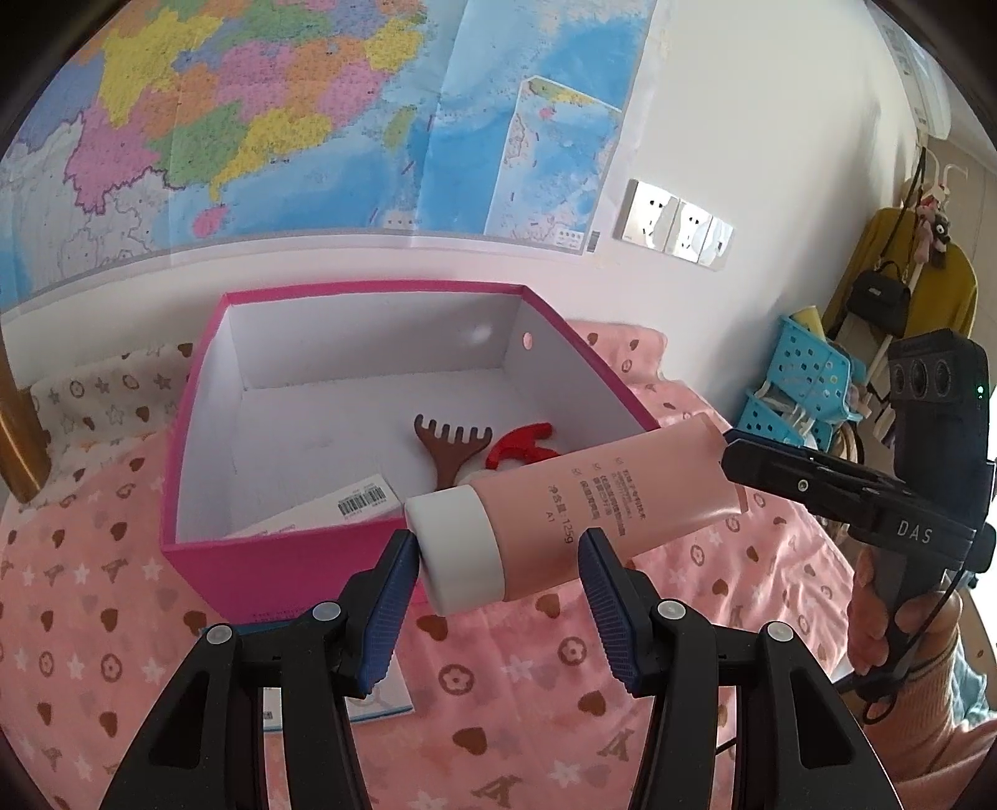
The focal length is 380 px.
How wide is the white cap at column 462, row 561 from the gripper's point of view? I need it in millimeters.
Just about 23 millimeters.
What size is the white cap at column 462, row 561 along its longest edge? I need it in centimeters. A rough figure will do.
Estimated 4 centimeters.
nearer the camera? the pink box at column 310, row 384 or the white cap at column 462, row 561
the white cap
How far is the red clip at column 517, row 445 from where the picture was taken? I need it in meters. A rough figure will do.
The depth is 0.33 meters.
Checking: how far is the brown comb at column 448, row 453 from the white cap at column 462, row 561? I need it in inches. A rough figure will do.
I get 8 inches.
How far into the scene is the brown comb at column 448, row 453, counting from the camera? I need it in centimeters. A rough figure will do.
Close to 31 centimeters.
